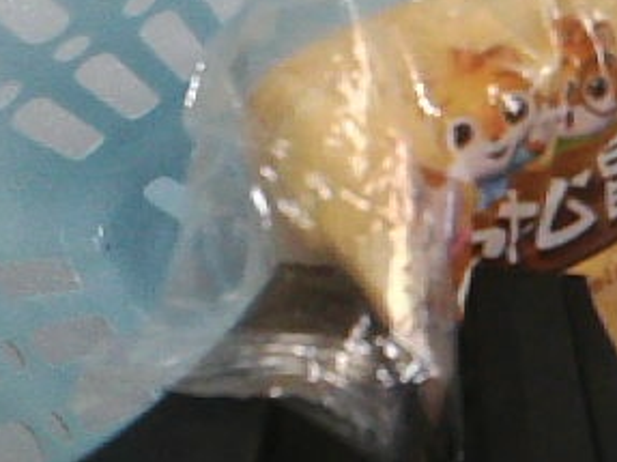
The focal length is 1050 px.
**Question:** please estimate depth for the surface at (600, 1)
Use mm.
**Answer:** I'd estimate 136mm.

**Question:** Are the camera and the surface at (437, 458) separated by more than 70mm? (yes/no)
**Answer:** yes

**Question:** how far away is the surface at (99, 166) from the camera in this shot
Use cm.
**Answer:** 32cm.

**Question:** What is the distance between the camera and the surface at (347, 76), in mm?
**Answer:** That's 116mm.

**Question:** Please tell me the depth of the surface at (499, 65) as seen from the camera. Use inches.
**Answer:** I'd say 5in.

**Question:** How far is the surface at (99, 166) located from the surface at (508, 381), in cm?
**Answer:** About 24cm.

